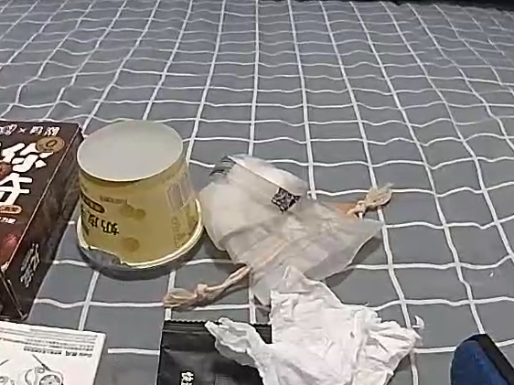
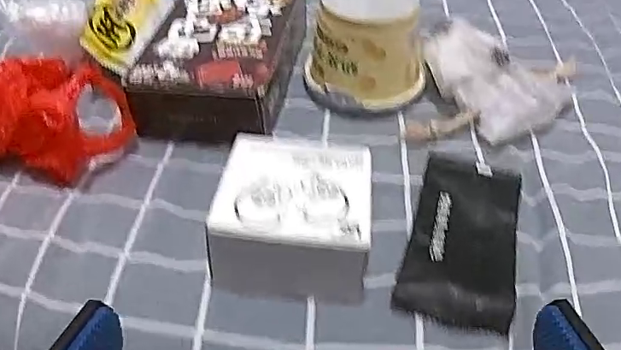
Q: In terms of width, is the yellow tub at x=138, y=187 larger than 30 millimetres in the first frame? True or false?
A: true
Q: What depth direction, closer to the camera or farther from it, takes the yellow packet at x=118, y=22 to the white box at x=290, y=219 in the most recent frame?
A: closer
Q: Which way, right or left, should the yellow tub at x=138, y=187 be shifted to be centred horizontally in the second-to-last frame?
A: right
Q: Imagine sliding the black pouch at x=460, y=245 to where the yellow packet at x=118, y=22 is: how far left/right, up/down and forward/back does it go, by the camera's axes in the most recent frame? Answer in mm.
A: left 229 millimetres, up 150 millimetres and forward 106 millimetres
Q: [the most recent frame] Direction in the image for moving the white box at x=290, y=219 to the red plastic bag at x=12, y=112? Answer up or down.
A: up
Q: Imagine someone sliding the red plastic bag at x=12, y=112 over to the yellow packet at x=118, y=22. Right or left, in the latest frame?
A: right
